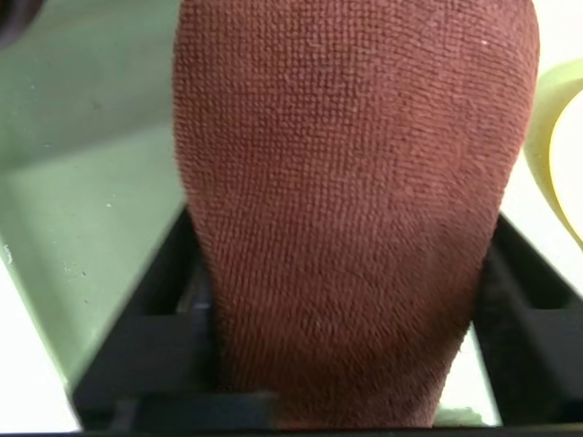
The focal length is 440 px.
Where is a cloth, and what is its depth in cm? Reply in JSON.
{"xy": [355, 117], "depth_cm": 7.9}
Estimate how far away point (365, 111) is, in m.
0.078
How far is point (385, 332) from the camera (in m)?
0.089
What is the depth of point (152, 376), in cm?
7.1
